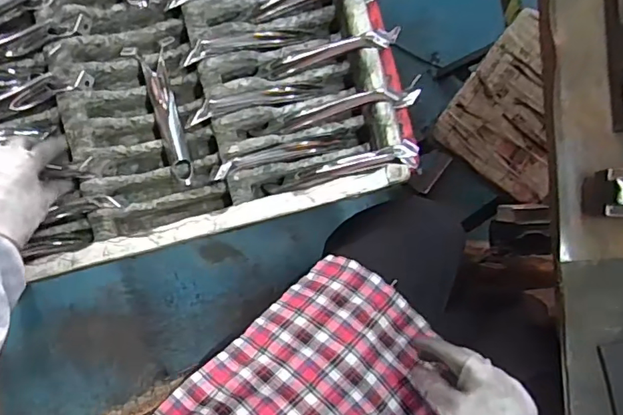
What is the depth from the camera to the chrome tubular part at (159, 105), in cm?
61.8
